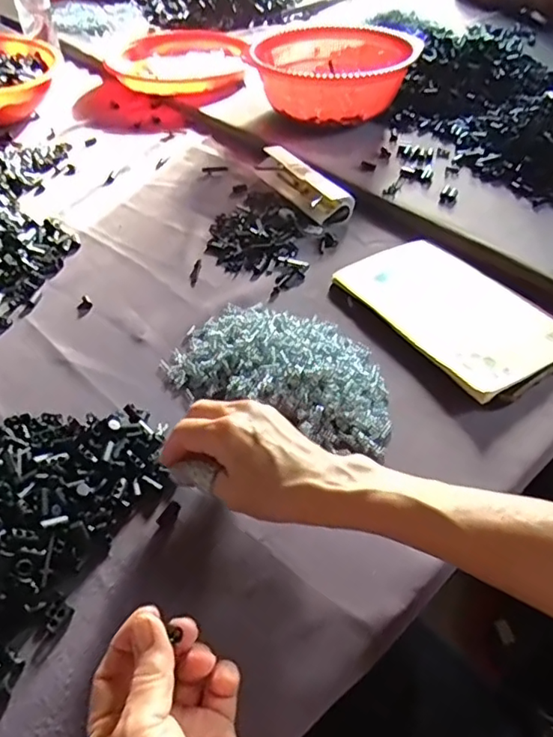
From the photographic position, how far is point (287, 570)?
37.4 centimetres

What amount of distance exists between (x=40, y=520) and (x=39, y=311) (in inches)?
10.38

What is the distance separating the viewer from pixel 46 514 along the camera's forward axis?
37.8 cm

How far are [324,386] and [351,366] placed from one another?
0.034 meters

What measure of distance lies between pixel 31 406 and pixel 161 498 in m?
0.155

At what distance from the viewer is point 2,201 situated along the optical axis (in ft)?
2.356

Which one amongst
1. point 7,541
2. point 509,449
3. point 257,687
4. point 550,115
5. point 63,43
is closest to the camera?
point 257,687

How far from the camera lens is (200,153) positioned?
0.822 m

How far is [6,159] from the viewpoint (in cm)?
79.4

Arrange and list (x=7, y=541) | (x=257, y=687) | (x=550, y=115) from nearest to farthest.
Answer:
(x=257, y=687) → (x=7, y=541) → (x=550, y=115)

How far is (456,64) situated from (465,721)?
895 millimetres

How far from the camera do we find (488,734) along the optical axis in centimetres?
36.8

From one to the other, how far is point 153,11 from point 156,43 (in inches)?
12.59

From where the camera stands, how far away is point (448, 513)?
324 mm

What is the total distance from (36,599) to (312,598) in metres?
0.171

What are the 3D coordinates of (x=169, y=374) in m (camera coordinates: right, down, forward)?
(-0.094, 0.005, 0.506)

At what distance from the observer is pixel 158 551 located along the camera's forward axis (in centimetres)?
38.8

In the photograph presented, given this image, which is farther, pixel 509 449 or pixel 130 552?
pixel 509 449

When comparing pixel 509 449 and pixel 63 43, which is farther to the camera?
pixel 63 43

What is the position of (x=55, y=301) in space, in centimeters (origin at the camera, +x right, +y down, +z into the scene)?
(-22.5, -6.8, 58.2)

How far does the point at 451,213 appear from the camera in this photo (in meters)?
0.663

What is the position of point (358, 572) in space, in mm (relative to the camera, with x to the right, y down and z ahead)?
(53, 131, 369)

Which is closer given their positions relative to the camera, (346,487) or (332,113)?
(346,487)
